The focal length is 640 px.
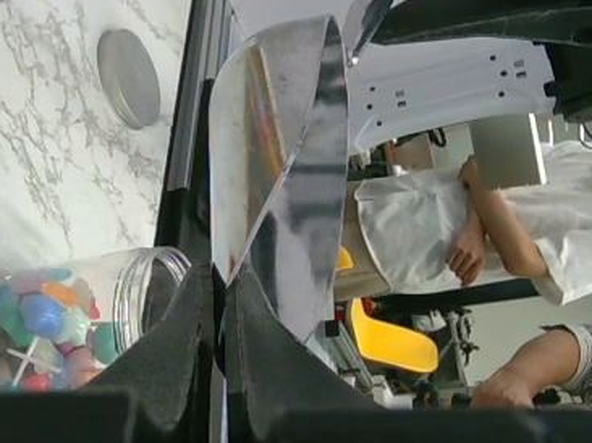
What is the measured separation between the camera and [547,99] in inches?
22.25

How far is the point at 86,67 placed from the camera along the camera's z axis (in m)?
0.468

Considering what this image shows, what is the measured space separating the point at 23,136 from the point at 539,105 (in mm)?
426

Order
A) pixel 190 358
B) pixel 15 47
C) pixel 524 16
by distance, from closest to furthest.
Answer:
1. pixel 190 358
2. pixel 524 16
3. pixel 15 47

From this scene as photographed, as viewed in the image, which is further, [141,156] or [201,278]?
[141,156]

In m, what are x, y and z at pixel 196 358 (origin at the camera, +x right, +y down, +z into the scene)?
(-0.014, 0.019, 0.087)

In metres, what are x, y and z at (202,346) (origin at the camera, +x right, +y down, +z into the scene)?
(-0.014, 0.018, 0.092)

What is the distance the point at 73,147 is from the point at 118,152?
64mm

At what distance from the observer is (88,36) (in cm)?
47.9

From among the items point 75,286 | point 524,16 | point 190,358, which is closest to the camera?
point 190,358

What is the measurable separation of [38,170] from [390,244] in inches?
48.26

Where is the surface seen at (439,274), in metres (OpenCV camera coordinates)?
(0.334, 0.123, 1.553)

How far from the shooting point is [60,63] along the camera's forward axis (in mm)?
435

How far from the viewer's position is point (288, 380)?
0.080 meters

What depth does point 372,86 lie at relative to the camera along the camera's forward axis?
605 mm

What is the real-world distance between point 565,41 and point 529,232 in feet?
4.219

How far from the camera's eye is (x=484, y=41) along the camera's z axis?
0.579m

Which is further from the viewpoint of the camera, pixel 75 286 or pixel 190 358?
pixel 75 286

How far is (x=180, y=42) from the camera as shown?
0.676m

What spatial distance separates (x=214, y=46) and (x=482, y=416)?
780 mm

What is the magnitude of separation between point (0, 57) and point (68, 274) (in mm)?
150

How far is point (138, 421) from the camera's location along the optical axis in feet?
0.125

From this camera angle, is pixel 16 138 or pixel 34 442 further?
pixel 16 138
